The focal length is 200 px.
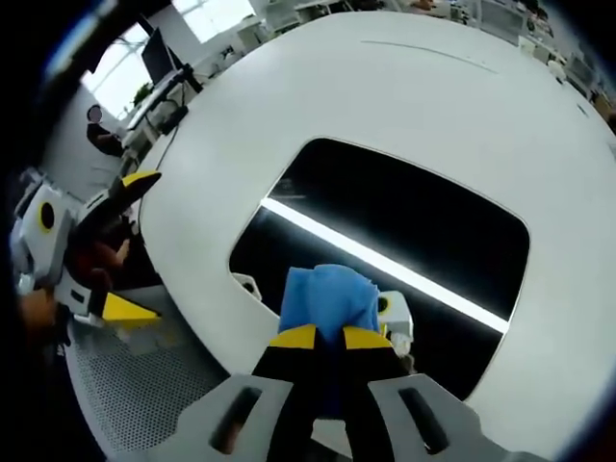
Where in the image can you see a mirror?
(423, 221)

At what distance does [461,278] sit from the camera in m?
0.12

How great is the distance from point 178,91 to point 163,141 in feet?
2.20

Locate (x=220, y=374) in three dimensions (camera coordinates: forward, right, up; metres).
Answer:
(0.141, -0.094, -0.132)

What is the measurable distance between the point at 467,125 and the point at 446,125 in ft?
0.10

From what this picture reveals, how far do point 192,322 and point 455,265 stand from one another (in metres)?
0.25

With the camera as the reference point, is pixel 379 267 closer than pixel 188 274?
Yes

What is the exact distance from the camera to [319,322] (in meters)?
0.10

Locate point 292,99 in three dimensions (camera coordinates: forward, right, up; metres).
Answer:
(0.247, -0.041, 0.198)

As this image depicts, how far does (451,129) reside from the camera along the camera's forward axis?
161 mm

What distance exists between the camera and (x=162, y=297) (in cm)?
18.2

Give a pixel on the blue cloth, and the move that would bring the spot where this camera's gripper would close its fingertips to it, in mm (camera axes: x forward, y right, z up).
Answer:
[332,298], offset (-18, -4, 20)

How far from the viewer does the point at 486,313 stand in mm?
100

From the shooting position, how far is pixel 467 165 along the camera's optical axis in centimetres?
14.4

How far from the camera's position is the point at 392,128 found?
0.18 meters

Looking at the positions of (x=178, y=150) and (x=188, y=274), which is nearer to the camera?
(x=188, y=274)

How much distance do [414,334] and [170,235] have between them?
11.72 inches

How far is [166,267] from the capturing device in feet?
0.68

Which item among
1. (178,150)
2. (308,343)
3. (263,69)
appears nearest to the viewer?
(308,343)
